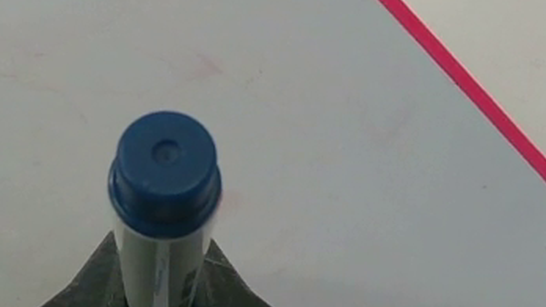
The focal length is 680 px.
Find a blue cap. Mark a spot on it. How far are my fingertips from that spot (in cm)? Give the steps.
Where the fingertips would meet: at (160, 247), depth ≈ 14.9 cm
Blue cap: at (162, 171), depth ≈ 6.0 cm
Forward = object depth − fingertip depth = 6.0 − 14.9 = -8.9 cm
Right of the fingertips ≈ 0.2 cm
Down from the fingertips ≈ -1.8 cm
Total distance = √(forward² + right² + down²) = √((-8.9)² + 0.2² + (-1.8)²) = 9.1 cm
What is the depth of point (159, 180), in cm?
5.9
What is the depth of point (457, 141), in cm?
21.2
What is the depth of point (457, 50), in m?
0.363
